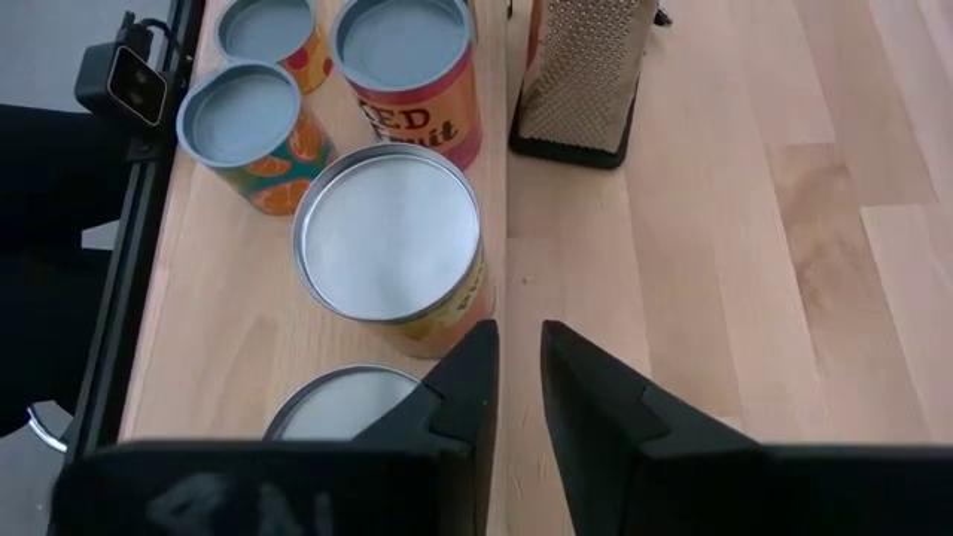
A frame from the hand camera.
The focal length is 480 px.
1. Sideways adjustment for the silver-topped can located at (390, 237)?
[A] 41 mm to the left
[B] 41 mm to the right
[A] 41 mm to the left
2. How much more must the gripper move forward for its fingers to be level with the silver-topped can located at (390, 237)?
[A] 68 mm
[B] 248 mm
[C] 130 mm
[A] 68 mm
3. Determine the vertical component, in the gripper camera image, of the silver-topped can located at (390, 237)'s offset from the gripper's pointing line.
5 mm up.
